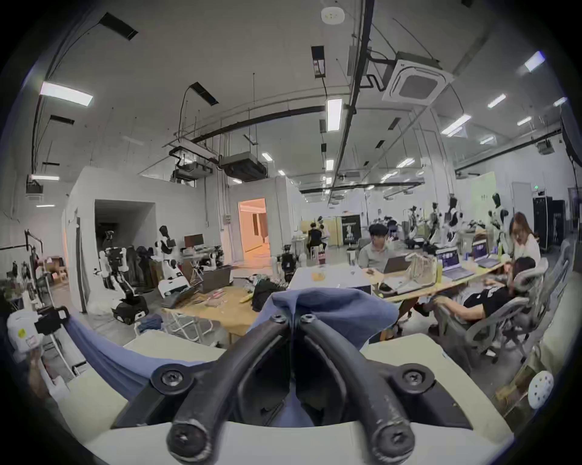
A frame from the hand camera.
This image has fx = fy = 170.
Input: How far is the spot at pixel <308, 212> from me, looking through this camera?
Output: 874.2cm
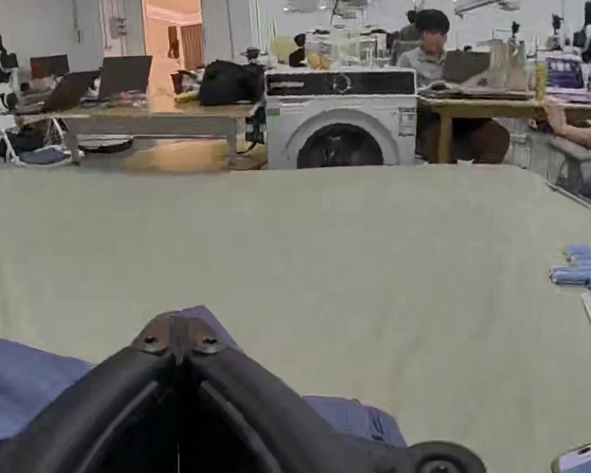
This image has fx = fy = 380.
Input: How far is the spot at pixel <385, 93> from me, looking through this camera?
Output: 133.4cm
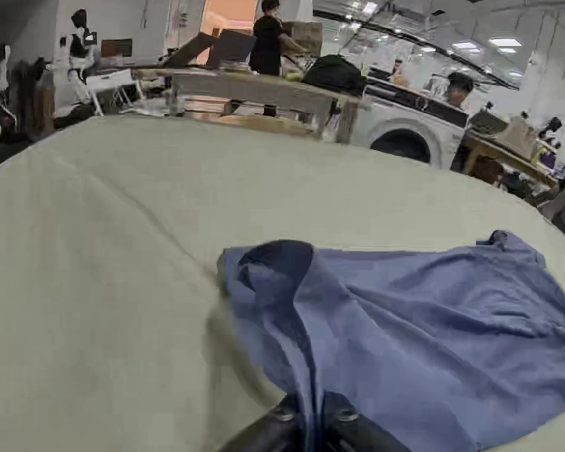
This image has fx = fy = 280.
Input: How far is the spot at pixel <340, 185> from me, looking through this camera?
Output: 58.8cm
